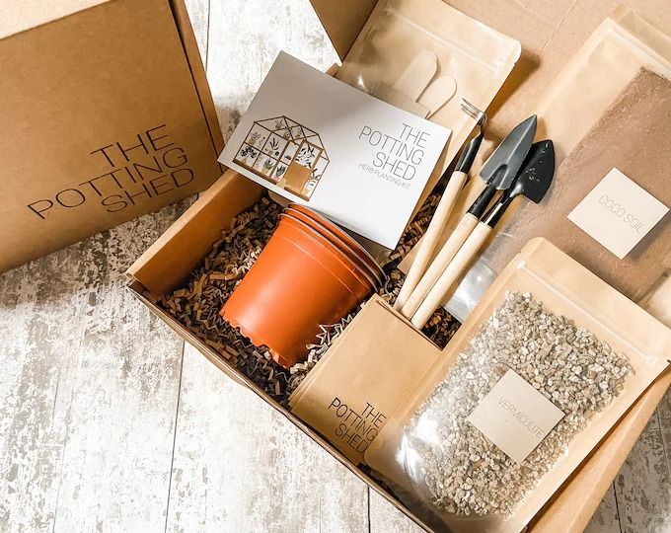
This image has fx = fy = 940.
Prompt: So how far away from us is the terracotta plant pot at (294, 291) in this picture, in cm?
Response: Around 73.5 cm.

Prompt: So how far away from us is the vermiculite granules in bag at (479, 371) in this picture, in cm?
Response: Around 71.3 cm.

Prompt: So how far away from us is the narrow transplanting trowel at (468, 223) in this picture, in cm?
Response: Around 74.5 cm.

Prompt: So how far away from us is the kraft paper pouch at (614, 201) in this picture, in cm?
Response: Around 72.0 cm.

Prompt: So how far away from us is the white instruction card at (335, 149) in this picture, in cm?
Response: Around 77.1 cm.

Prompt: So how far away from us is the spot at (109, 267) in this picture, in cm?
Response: Around 87.7 cm.

